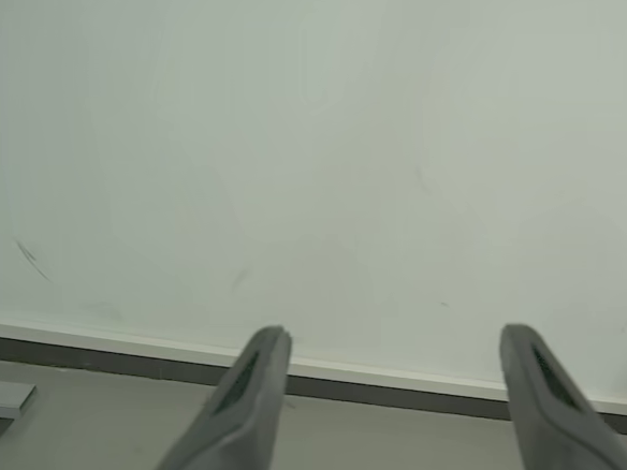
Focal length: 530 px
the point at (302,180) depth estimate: 640mm.
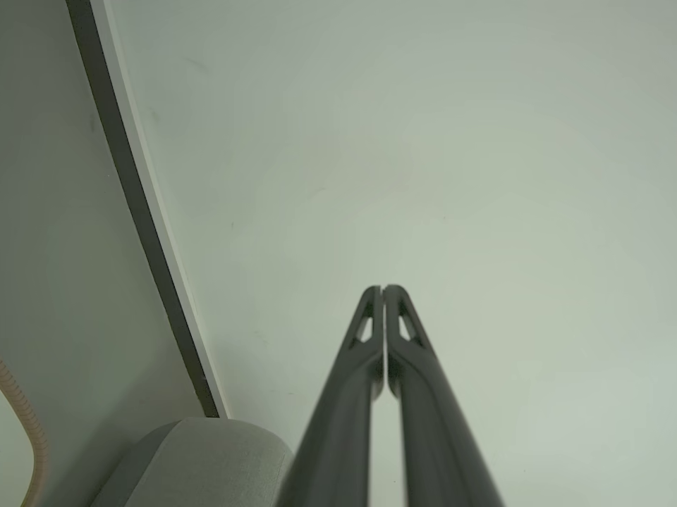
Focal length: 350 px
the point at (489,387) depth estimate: 800mm.
